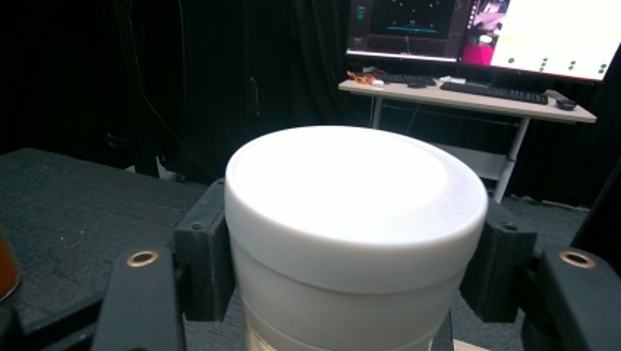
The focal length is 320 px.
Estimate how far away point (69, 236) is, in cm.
24.8
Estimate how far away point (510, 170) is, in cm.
159.5
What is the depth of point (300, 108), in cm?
211.8
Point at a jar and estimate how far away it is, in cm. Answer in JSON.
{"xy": [355, 236], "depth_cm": 5.8}
